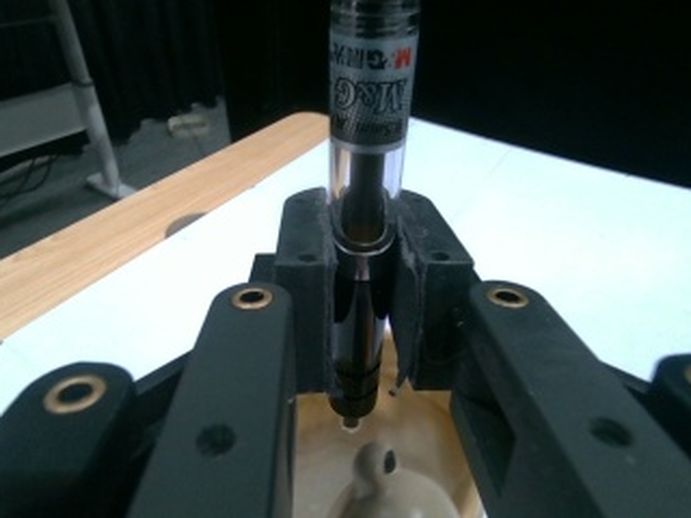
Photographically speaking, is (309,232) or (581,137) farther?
(581,137)

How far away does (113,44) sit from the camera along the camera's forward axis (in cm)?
172.1

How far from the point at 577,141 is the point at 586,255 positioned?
485mm

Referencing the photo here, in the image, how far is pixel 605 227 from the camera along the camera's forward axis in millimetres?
352

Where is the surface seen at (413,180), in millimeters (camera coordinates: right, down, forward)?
(56, -66, 393)

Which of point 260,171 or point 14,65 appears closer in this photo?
point 260,171

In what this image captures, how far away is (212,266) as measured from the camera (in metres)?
0.29

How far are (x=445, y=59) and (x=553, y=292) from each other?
2.105 feet

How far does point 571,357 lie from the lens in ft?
0.21

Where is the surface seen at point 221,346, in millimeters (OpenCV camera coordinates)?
(-17, 12, 64)

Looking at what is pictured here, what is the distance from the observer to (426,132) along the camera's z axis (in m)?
0.47

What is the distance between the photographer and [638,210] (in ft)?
1.22

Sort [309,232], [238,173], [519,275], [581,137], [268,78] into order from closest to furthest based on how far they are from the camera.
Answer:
1. [309,232]
2. [519,275]
3. [238,173]
4. [581,137]
5. [268,78]

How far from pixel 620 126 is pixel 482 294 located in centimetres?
73.5

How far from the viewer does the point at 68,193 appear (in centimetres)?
163.0

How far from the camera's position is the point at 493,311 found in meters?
0.07

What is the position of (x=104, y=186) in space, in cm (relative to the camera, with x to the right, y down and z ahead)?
(-84.5, -25.4, 160.2)

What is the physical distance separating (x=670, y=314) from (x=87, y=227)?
0.40 m

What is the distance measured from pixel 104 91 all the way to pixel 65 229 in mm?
1704

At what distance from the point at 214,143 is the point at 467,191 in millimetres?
1790

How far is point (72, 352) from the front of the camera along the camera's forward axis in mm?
231

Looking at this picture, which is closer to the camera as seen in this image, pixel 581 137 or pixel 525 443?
pixel 525 443

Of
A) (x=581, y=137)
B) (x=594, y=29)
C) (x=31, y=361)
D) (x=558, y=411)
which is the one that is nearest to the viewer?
(x=558, y=411)
